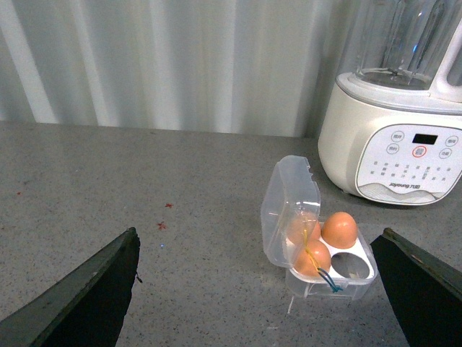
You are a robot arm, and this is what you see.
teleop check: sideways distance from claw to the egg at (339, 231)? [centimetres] Maybe 12.2 cm right.
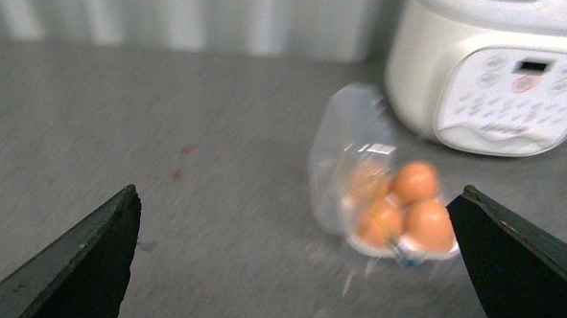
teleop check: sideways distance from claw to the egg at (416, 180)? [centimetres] Maybe 13.3 cm right.
